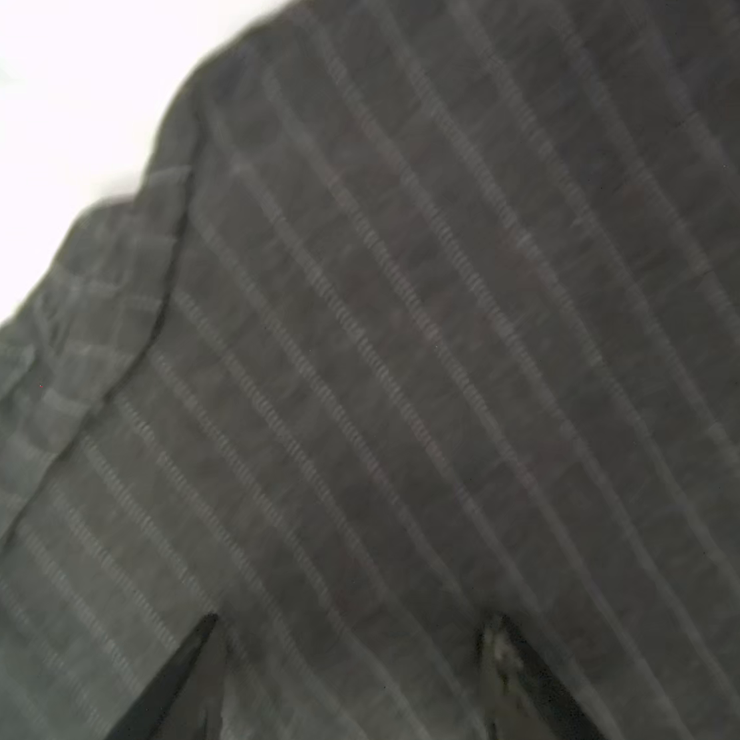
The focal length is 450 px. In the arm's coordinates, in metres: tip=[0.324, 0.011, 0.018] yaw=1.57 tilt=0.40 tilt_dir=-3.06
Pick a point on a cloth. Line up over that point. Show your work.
Cloth: at (524, 319)
Where the gripper would land: (354, 642)
Error right in the image ≈ 0.033 m
Error up in the image ≈ 0.064 m
Image right, in the arm's axes = (cos(yaw), sin(yaw)) = (cos(1.57), sin(1.57)) = (0.001, 1.000)
Image up, in the arm's axes = (-sin(yaw), cos(yaw)) = (-1.000, 0.001)
Move = error right × image right + error up × image up = 0.033 × (0.001, 1.000) + 0.064 × (-1.000, 0.001) = (-0.064, 0.033) m
Target = tip + move = (0.324, 0.011) + (-0.064, 0.033) = (0.260, 0.044) m
Length of the move = √((-0.064)² + 0.033²) = 0.072 m
Lined up already (within 0.02 m)? 0.072 ≥ 0.02, so no
